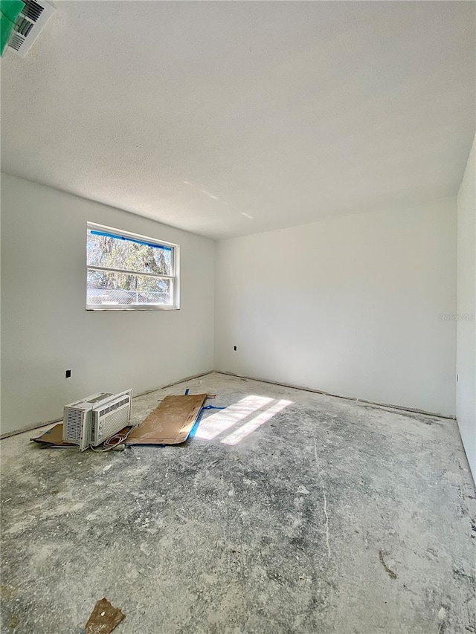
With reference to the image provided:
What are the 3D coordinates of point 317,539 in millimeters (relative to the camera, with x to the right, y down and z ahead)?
(446, 1253, 1445)

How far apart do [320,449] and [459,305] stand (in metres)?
2.15

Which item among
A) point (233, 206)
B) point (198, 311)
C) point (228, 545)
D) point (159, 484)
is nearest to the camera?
point (228, 545)

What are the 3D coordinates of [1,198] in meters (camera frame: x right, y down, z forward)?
(-2.31, -1.16, 2.50)

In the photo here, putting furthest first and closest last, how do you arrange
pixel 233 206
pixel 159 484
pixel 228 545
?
pixel 233 206
pixel 159 484
pixel 228 545

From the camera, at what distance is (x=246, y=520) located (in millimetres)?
1565

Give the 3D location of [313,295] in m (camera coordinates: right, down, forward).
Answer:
(1.18, -0.34, 4.00)

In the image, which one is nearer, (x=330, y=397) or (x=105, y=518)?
(x=105, y=518)

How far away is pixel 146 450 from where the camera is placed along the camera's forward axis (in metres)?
2.33

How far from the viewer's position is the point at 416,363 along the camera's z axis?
3.23m

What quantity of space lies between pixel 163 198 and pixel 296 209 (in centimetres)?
170

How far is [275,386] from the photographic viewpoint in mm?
4262

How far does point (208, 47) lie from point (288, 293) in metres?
3.27

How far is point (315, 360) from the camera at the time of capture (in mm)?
4004

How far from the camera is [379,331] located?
3461 mm

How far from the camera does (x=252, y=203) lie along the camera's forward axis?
3195 millimetres

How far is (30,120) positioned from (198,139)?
1131mm

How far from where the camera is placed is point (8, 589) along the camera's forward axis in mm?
1184

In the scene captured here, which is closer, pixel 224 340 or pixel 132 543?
pixel 132 543

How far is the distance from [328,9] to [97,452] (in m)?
3.24

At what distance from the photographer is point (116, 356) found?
3.50m

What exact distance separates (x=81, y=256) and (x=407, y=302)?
409cm

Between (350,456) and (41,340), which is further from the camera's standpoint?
(41,340)
